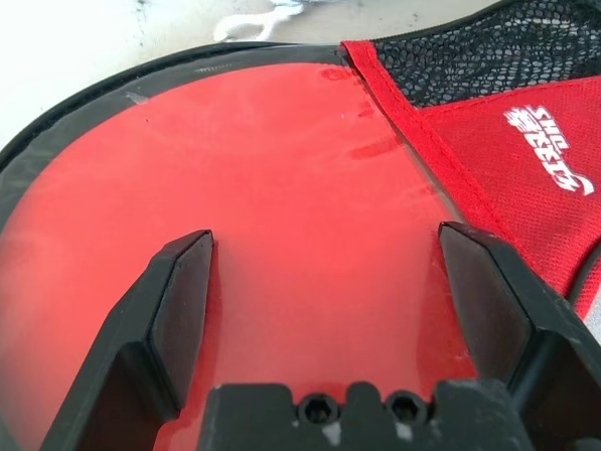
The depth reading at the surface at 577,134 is 14.3 centimeters.
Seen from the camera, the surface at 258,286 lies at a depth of 12.5 centimeters.
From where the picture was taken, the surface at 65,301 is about 12.1 centimeters away.
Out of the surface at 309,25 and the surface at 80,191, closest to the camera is the surface at 80,191.
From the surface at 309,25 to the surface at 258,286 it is 15.5 centimeters.
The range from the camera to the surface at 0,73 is 18.6 centimeters.
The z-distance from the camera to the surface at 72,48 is 19.7 centimeters.
